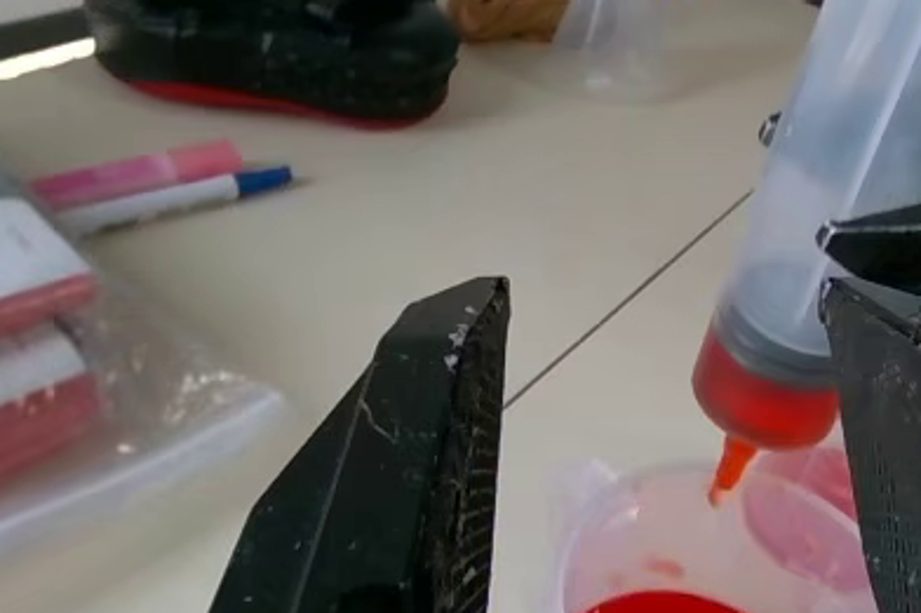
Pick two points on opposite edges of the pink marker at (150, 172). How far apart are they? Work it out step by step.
Actual size ≈ 10.1 cm
Endpoints: (38, 196), (240, 153)
Apparent size = √((240 - 38)² + (196 - 153)²) = 207 px
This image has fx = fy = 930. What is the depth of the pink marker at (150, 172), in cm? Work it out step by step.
Depth = focal length × actual size / apparent size = 930 × 10.1 / 207 = 45.4 cm
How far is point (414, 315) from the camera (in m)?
0.085
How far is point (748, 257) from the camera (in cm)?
20.5
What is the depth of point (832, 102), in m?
0.178
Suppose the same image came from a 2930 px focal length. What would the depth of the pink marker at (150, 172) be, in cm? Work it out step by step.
Depth = focal length × actual size / apparent size = 2930 × 10.1 / 207 = 143.0 cm
